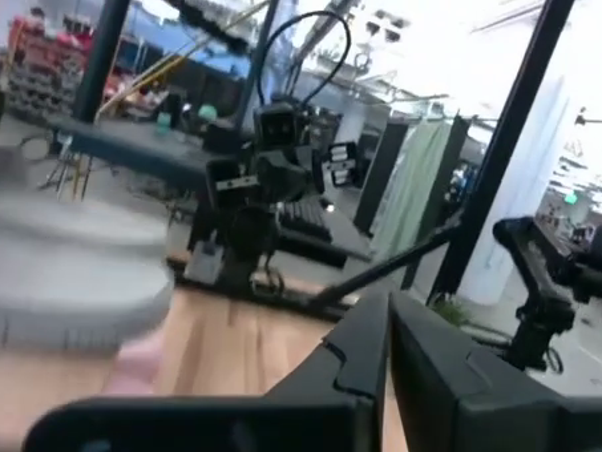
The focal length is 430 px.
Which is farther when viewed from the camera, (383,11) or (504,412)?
(383,11)

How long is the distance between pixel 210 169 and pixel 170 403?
0.479m

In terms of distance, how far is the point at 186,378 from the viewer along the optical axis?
0.492 m

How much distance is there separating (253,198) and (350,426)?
0.486 metres

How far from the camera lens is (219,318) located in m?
0.653

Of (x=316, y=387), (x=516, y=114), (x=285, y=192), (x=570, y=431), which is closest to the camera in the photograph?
(x=570, y=431)

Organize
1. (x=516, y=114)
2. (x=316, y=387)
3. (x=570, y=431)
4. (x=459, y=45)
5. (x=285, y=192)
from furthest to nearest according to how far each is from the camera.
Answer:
(x=459, y=45), (x=516, y=114), (x=285, y=192), (x=316, y=387), (x=570, y=431)

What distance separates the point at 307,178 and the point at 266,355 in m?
0.258

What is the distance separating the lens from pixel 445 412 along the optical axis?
0.061 meters

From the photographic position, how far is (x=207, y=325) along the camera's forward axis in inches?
24.57

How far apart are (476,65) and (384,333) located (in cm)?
407.7

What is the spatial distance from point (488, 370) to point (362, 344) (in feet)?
0.070

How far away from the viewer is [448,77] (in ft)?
12.279

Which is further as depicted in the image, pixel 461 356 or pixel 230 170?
pixel 230 170

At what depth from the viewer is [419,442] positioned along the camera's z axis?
0.075 m

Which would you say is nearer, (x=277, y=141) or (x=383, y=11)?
(x=277, y=141)

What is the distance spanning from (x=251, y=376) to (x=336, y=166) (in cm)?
28.0

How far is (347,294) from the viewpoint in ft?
2.529

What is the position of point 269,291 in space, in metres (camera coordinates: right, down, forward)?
(-0.053, 0.115, 0.764)

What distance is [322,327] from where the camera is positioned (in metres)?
0.731

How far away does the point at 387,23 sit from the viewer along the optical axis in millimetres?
3852

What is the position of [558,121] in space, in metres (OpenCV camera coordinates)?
(1.725, -0.701, 2.707)

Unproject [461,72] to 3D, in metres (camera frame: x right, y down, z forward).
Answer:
(1.420, -1.355, 3.670)
